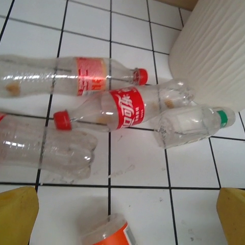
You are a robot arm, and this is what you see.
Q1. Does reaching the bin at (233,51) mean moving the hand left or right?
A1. right

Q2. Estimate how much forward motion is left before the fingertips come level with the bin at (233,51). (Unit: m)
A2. 0.255 m

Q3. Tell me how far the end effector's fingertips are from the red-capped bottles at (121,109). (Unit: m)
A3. 0.205 m

